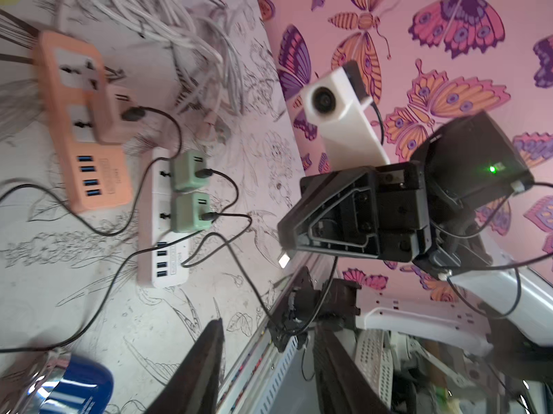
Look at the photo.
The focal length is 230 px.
From where the picture was taken, pixel (109, 298) is about twenty-five centimetres away.
Comparing pixel (386, 195) and pixel (307, 218), the more distant object is pixel (386, 195).
Pixel (380, 58) sits fifty-seven centimetres from the camera.
Of pixel (273, 317) and pixel (133, 244), the one with the larger depth is pixel (273, 317).
